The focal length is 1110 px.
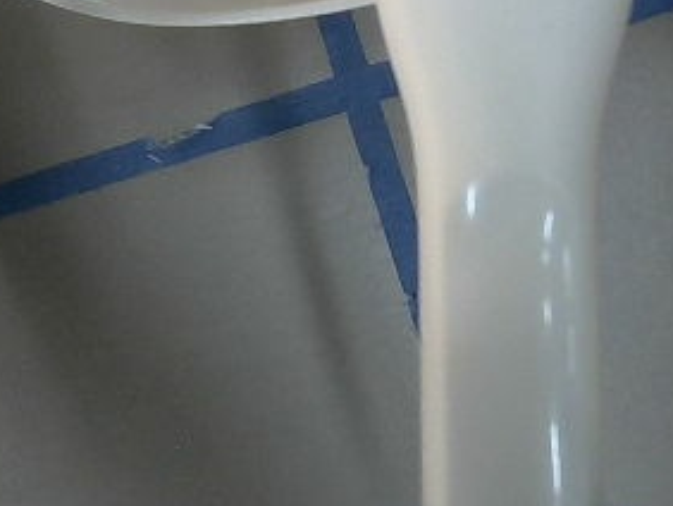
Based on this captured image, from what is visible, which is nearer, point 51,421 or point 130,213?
point 130,213

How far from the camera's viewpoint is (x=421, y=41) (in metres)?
0.150

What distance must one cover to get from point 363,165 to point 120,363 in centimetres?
10.0

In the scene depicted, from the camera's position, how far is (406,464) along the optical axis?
1.028 ft

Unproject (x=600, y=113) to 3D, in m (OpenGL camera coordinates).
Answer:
(0.037, 0.020, -0.152)

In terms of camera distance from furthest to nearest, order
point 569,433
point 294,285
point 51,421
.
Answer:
1. point 51,421
2. point 294,285
3. point 569,433

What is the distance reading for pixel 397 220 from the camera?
0.968 ft

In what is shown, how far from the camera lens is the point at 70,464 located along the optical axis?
0.353 m

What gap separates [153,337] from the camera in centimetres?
33.0

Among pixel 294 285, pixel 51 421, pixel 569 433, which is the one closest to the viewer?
pixel 569 433

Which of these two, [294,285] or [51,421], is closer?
[294,285]

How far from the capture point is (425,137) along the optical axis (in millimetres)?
152

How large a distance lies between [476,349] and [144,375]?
0.205 meters

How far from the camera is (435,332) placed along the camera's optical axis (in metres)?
0.150

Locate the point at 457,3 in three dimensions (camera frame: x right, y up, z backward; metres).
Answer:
(0.016, 0.033, -0.146)

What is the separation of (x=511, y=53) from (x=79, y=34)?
195 millimetres

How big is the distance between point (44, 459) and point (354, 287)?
4.75 inches

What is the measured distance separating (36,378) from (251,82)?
11.9 centimetres

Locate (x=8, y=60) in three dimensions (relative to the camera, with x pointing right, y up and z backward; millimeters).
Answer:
(-93, 55, -323)

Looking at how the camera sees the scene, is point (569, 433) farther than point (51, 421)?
No

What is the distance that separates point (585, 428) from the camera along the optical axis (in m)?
0.146

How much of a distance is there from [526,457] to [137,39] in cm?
20.0

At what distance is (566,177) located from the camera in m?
0.147
